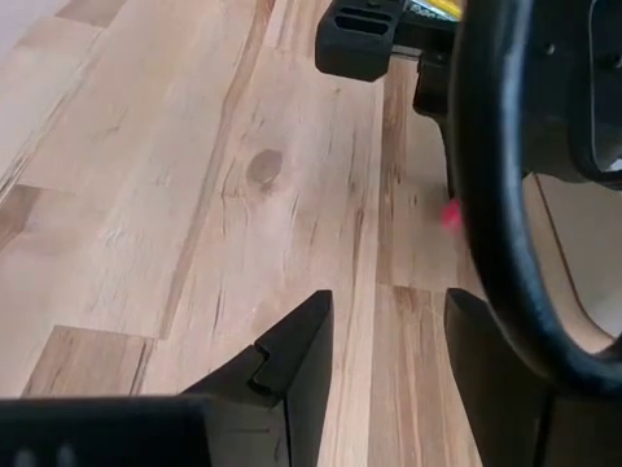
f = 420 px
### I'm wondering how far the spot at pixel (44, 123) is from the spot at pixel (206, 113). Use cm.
8.2 cm

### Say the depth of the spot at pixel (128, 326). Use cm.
18.1 cm

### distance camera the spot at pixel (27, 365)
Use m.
0.169 m

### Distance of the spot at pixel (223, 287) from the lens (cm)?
19.6 cm

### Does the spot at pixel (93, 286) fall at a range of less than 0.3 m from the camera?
yes

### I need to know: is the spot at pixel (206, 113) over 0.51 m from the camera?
no

